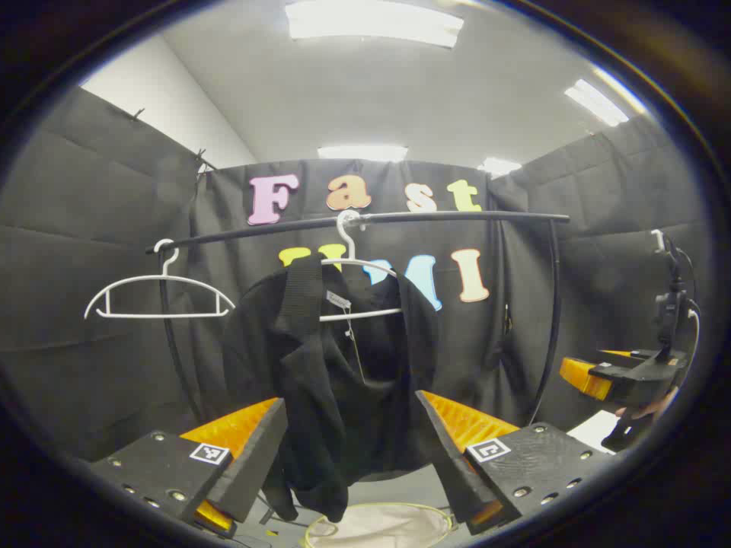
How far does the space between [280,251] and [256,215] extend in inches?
11.63

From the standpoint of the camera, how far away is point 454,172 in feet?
3.98

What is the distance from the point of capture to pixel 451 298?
3.757ft

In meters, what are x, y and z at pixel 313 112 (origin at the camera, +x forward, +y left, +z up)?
(2.353, 0.599, 2.314)

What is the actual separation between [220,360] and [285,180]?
1.16 meters

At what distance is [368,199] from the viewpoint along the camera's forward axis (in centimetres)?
126.2

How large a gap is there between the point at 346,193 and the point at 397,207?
0.30m

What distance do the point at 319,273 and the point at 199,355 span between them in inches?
42.28

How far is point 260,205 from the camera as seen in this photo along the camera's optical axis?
1208 millimetres

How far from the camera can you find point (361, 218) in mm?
409

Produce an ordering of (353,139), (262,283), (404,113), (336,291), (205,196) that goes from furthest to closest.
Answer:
(353,139)
(404,113)
(205,196)
(336,291)
(262,283)

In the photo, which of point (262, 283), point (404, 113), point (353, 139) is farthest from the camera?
point (353, 139)

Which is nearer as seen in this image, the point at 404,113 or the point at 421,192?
the point at 421,192

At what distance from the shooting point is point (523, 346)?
3.114 ft

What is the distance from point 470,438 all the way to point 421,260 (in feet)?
3.63

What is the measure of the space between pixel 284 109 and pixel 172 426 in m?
3.50

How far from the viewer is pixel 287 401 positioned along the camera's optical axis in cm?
25.7

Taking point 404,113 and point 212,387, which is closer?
point 212,387

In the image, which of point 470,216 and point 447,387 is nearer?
point 470,216

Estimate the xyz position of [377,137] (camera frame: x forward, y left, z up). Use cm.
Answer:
(284.1, -20.0, 212.5)

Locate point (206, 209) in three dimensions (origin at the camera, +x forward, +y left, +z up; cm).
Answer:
(112.5, 89.6, 42.6)

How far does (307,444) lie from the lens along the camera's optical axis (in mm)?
262

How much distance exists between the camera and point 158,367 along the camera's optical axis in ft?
2.18
